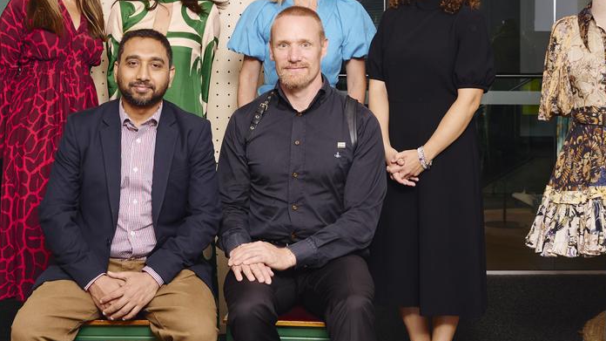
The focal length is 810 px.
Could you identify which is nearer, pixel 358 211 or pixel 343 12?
pixel 358 211

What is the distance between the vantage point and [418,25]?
320 centimetres

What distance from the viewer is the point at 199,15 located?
3376 mm

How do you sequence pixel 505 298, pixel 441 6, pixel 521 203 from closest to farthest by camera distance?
1. pixel 441 6
2. pixel 505 298
3. pixel 521 203

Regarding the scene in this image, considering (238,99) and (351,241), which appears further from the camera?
(238,99)

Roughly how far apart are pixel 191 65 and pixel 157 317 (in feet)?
4.06

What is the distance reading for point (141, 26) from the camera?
332cm

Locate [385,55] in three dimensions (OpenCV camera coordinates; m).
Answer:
(0.32, -0.45, 3.24)

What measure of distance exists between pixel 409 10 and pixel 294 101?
0.73m

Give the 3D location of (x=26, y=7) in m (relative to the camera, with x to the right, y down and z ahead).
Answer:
(-1.14, -0.67, 3.29)

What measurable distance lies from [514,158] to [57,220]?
13.6 feet

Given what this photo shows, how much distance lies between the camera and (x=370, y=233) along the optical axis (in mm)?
2724

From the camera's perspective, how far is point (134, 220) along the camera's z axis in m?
2.71

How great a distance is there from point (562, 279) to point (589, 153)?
2736mm

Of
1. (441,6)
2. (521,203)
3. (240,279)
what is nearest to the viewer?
(240,279)

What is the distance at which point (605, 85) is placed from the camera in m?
3.13

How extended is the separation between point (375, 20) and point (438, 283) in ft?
9.62

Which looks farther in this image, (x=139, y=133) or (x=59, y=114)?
(x=59, y=114)

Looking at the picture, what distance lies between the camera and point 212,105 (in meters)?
3.86

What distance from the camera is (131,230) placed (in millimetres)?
2714

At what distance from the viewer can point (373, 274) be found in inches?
130

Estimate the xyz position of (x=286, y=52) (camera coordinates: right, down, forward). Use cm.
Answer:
(-6, -39, 272)

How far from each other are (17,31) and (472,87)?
1.85 metres
